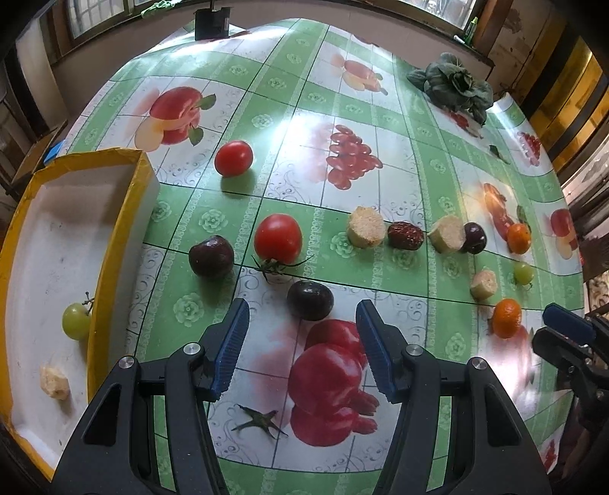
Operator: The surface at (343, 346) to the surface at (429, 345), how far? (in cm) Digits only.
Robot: 6.9
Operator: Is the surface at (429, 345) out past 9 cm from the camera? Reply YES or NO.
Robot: YES
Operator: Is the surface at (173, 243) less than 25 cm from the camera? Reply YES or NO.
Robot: YES
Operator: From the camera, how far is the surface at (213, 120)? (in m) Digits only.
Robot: 0.201
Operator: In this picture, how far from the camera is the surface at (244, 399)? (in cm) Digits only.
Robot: 12.0
